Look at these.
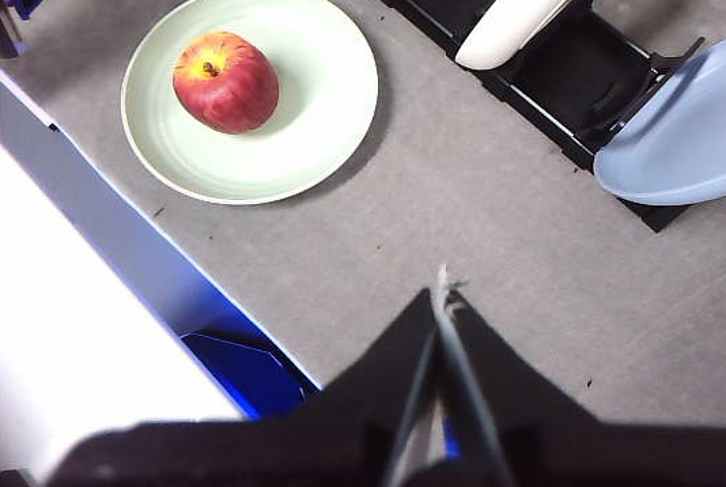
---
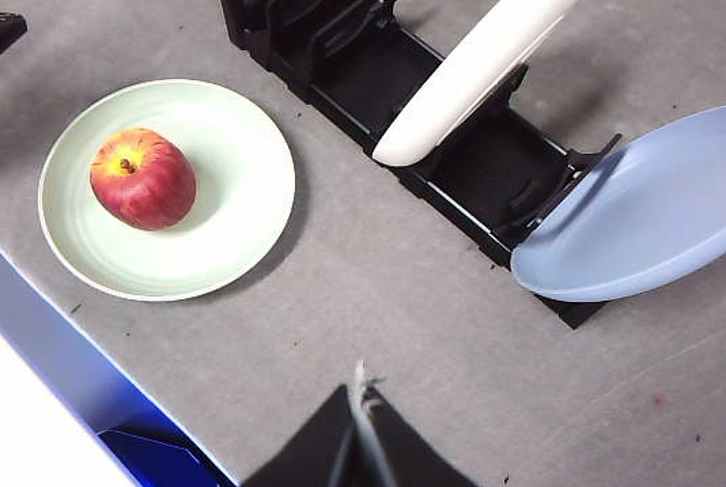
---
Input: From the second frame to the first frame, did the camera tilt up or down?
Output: down
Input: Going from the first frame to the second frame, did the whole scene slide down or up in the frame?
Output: down
